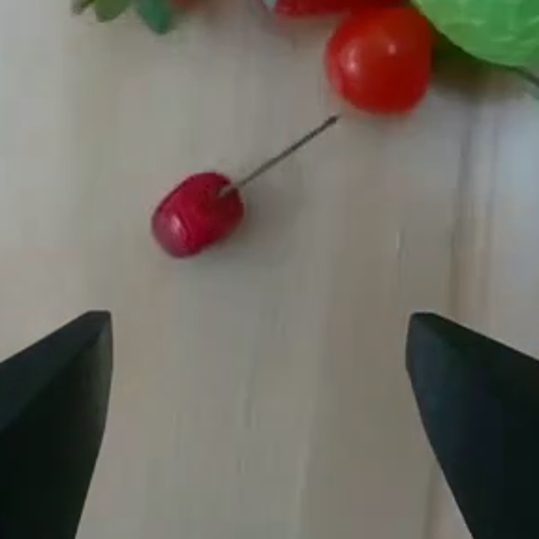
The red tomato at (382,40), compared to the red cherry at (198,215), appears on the right side in the image.
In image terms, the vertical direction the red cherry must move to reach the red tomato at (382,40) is up.
